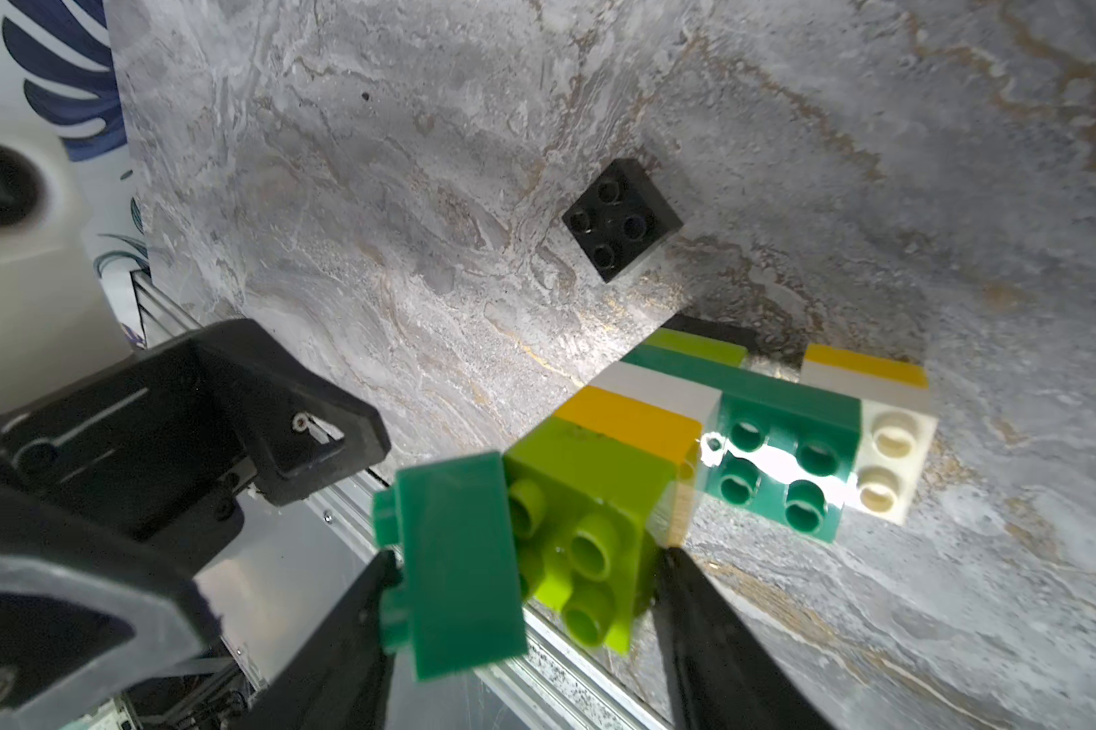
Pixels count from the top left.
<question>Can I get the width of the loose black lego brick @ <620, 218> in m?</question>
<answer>0.035</answer>
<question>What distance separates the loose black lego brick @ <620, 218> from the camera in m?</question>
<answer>0.168</answer>
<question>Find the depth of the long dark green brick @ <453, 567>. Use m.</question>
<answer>0.077</answer>
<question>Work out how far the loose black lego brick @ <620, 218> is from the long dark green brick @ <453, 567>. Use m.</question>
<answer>0.127</answer>
